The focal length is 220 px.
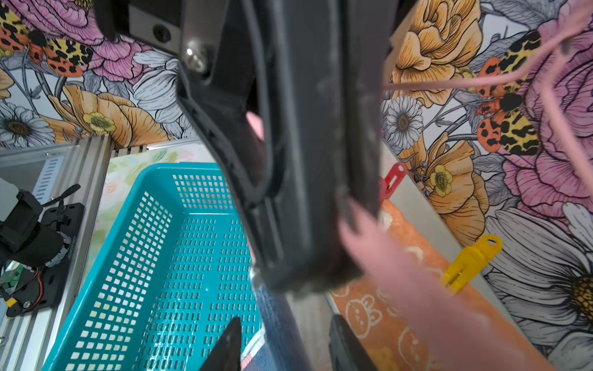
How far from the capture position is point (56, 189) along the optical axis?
46.4cm

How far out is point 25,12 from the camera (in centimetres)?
38.0

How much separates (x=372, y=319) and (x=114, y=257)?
374mm

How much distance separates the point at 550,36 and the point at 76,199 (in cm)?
83.2

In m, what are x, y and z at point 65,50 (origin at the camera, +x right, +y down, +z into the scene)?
(-0.457, -0.249, 0.430)

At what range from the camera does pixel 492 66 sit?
0.365m

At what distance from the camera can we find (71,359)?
0.768ft

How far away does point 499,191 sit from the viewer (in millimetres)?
383

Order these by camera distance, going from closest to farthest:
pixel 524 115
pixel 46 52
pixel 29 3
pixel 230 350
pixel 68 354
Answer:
1. pixel 230 350
2. pixel 68 354
3. pixel 524 115
4. pixel 29 3
5. pixel 46 52

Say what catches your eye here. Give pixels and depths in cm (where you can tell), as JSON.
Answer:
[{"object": "red clothespin", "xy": [392, 181]}, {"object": "yellow clothespin", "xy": [468, 261], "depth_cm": 14.9}]

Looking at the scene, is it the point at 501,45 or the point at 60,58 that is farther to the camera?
the point at 60,58

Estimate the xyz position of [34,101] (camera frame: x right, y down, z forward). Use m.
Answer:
(-0.578, -0.173, 0.468)

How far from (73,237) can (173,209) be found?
0.193 m

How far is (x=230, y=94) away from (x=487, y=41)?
464 mm

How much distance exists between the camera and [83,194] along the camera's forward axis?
0.462 metres

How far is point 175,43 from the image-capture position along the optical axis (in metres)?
0.085

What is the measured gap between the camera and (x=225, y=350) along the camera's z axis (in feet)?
0.229

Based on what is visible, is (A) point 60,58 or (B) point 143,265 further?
(A) point 60,58
